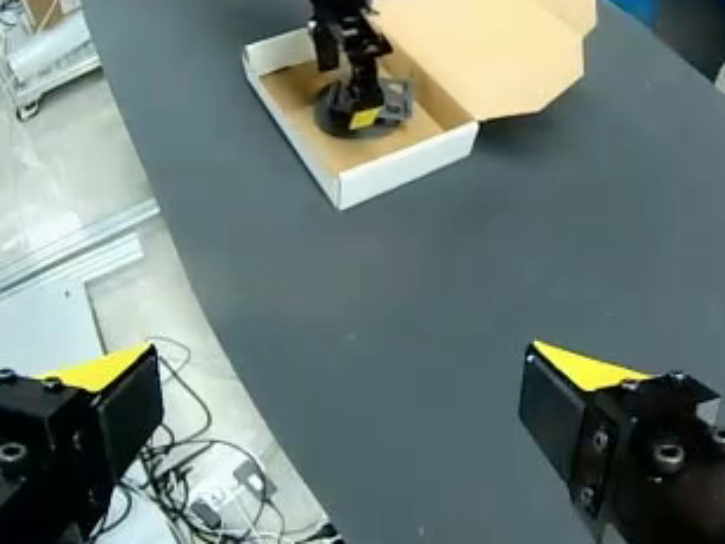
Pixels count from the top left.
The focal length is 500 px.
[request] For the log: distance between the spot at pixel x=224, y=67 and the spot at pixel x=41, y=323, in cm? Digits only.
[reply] 88.4
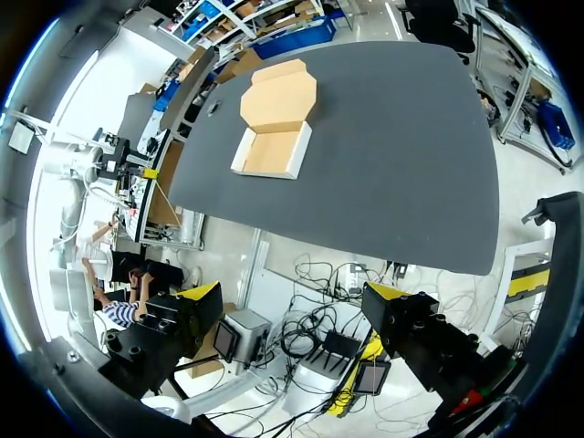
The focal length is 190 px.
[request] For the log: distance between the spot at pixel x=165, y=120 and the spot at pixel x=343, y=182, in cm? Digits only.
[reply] 196.0
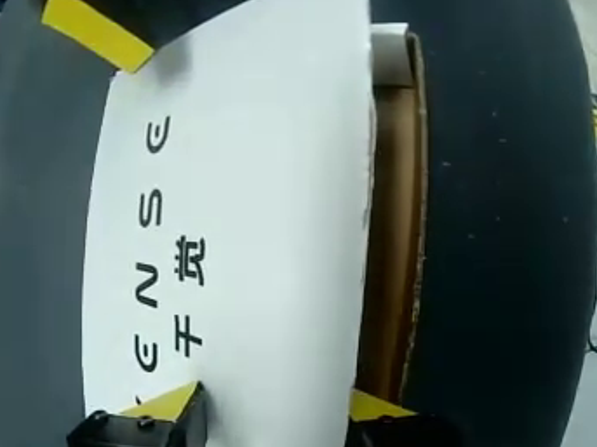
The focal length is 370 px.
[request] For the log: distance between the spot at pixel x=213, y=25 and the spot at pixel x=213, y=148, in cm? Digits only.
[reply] 5.3
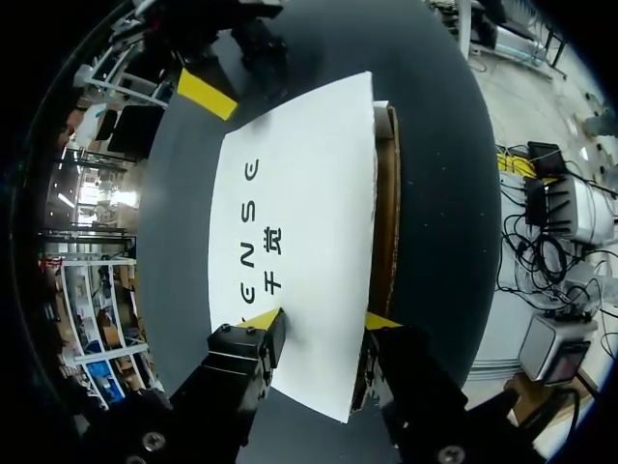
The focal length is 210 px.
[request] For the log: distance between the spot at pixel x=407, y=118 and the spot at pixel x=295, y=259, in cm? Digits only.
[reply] 13.6
